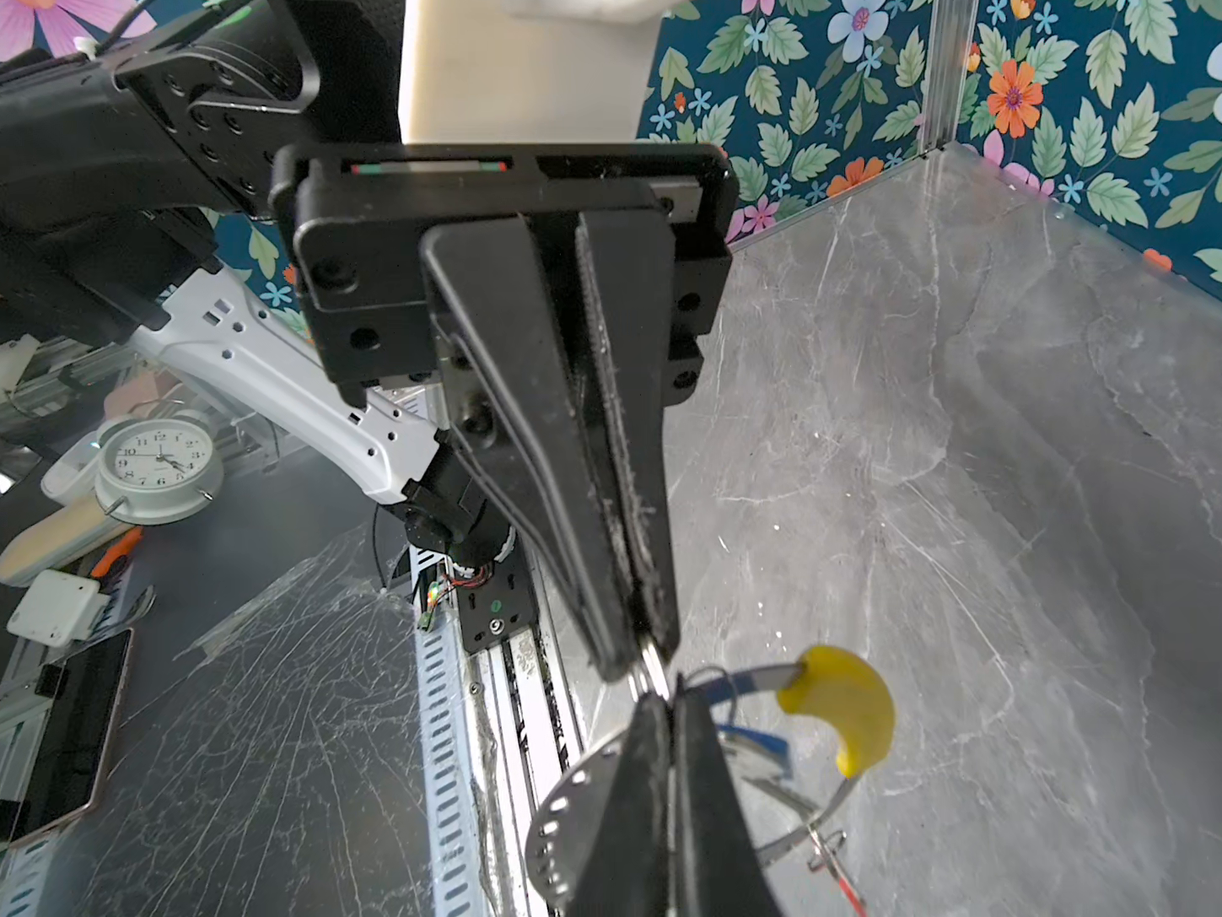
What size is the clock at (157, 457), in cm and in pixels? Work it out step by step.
Real size ≈ 11.8 cm
Endpoints: (155, 418), (162, 523)
Size in pixels = √((162 - 155)² + (523 - 418)²) = 105 px
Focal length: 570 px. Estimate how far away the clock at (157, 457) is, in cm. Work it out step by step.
Distance = focal length × real size / size in pixels = 570 × 11.8 / 105 = 64.1 cm
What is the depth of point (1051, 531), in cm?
47.4
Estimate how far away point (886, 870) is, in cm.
37.1
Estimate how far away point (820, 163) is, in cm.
84.4
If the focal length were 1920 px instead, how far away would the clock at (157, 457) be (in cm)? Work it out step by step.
Distance = focal length × real size / size in pixels = 1920 × 11.8 / 105 = 215.8 cm
